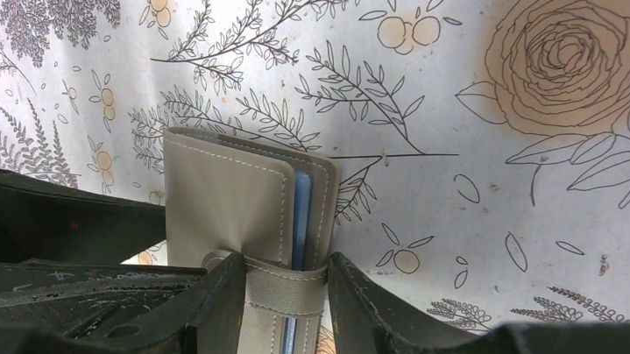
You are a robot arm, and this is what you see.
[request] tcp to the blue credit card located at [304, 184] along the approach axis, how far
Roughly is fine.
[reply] 1 centimeter
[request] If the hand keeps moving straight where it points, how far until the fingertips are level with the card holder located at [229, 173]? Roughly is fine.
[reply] 2 centimeters
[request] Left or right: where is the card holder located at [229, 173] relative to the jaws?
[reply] left
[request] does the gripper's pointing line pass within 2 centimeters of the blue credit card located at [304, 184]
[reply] no
